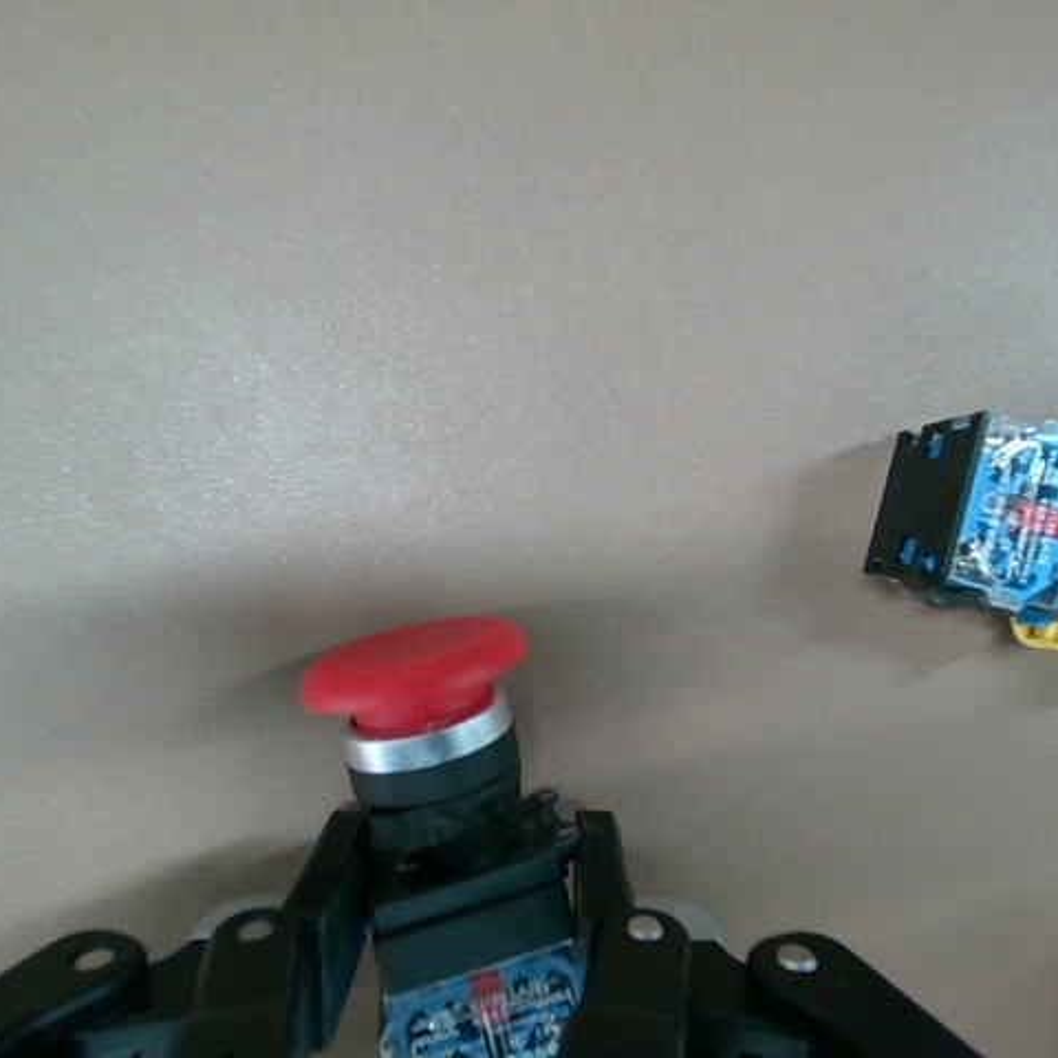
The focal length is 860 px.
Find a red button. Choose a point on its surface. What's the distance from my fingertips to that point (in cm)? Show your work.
Where the fingertips would meet: at (469, 861), depth: about 16.4 cm
Red button: at (415, 677), depth: about 13.7 cm
Ahead = object depth - fingertip depth = 13.7 - 16.4 = -2.7 cm
Right of the fingertips: about -0.7 cm
Down from the fingertips: about -4.0 cm
Distance = sqrt(ahead^2 + right^2 + down^2) = sqrt((-2.7)^2 + (-0.7)^2 + (-4.0)^2) = 4.9 cm
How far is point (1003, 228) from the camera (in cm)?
18.3
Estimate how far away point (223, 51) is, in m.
0.153
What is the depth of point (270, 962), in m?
0.108
